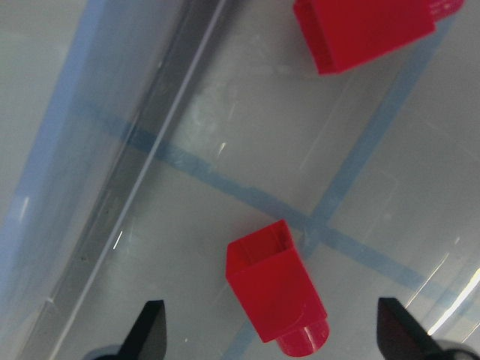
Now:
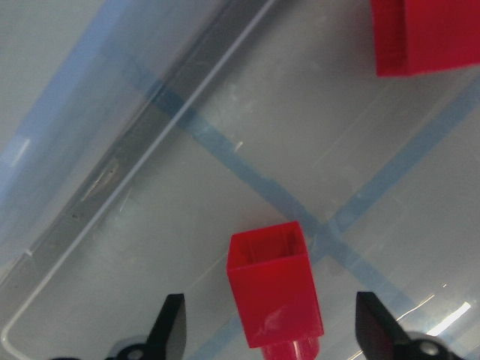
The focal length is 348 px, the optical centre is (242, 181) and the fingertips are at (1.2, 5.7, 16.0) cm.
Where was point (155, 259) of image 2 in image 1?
[164, 281]
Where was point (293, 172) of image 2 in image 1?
[269, 176]
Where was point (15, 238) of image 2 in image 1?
[33, 290]
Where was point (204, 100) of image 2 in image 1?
[173, 131]
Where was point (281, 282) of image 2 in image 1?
[277, 277]
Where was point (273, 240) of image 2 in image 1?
[263, 241]
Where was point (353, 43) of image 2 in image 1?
[292, 50]
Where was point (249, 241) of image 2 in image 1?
[244, 246]
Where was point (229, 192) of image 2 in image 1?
[216, 206]
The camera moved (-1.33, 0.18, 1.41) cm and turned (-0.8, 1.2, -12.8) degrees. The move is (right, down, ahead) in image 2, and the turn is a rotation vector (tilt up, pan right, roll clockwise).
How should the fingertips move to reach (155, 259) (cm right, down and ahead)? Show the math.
Match in image 1: (164, 281)
Lens distortion: small
Without the rotation = (164, 281) rotated by (0.8, -1.2, 12.8) degrees = (137, 256)
Disparity in x = 137 - 155 = -18 px
Pixels from centre = 137 - 242 = -105 px
Depth = (focal length · move right - pixels from centre · move ahead) / disparity = (348 · (-1.33) - (-105) · 1.41) / (-18) = (-462.84 - (-148.05)) / (-18) = -314.79 / (-18) = 17.5 cm
Right of the camera = (x - centre x) · depth / focal length = (155 - 242) · 17.5 / 348 = -4.4 cm
Down from the camera = (y - centre y) · depth / focal length = (259 - 181) · 17.5 / 348 = 3.9 cm
From the fingertips = (right, down, depth) - fingertips = (-4.4, 3.9, 17.5) - (1.2, 5.7, 16.0) = (-5.6, -1.8, 1.5) cm
Between the fingers? no
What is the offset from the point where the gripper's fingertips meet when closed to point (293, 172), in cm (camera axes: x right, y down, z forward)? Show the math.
Match in image 1: (269, 176)
Lens distortion: small
Without the rotation = (269, 176) rotated by (0.8, -1.2, 12.8) degrees = (263, 176)
Disparity in x = 263 - 293 = -30 px
Pixels from centre = 263 - 242 = 21 px
Depth = (focal length · move right - pixels from centre · move ahead) / disparity = (348 · (-1.33) - 21 · 1.41) / (-30) = (-462.84 - 29.61) / (-30) = -492.45 / (-30) = 16.4 cm
Right of the camera = (x - centre x) · depth / focal length = (293 - 242) · 16.4 / 348 = 2.4 cm
Down from the camera = (y - centre y) · depth / focal length = (172 - 181) · 16.4 / 348 = -0.4 cm
From the fingertips = (right, down, depth) - fingertips = (2.4, -0.4, 16.4) - (1.2, 5.7, 16.0) = (1.2, -6.1, 0.4) cm
Between the fingers? no
